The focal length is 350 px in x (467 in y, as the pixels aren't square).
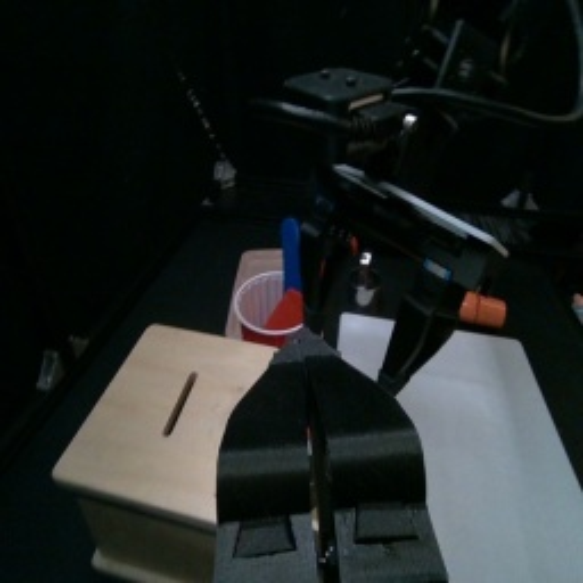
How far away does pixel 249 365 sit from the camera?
1.085ft

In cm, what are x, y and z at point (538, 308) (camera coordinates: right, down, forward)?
(38.3, 1.2, 54.1)

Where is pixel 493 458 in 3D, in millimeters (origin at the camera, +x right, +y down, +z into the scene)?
(211, 127, 365)

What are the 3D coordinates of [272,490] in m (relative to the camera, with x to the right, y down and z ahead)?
(-0.004, 0.028, 0.067)

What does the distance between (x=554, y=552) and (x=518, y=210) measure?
0.555 m

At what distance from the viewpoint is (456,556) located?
0.995 ft

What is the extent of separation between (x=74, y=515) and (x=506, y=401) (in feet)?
1.565

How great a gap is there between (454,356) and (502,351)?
67mm

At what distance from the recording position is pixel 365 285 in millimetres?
531

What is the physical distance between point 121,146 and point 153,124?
8.8 centimetres

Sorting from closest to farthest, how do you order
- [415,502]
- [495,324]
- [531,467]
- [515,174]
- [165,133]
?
[415,502]
[531,467]
[495,324]
[165,133]
[515,174]

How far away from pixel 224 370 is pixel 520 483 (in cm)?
30.5

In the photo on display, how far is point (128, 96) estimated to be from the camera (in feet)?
1.748

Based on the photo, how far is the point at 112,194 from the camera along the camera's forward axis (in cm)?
51.9

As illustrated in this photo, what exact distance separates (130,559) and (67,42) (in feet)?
1.452

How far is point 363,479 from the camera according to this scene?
0.227 feet

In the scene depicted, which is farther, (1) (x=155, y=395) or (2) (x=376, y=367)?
(2) (x=376, y=367)

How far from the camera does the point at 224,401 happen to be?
0.303 m

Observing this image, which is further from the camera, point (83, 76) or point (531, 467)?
point (83, 76)

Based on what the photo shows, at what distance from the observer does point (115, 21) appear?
49.4cm

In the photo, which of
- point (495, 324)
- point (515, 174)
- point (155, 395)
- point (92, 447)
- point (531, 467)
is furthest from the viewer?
point (515, 174)

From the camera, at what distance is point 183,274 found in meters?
0.611
